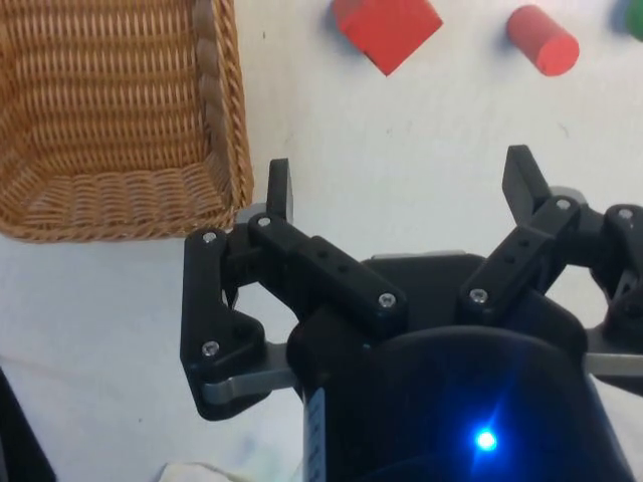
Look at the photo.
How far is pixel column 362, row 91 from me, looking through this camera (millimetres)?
around 470mm

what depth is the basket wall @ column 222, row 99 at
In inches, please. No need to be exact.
around 15in

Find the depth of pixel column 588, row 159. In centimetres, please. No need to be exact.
around 53cm

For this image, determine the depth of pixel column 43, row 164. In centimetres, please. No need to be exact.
around 47cm

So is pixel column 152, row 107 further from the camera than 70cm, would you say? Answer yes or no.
no

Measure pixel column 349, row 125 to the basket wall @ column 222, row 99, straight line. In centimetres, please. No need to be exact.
around 13cm

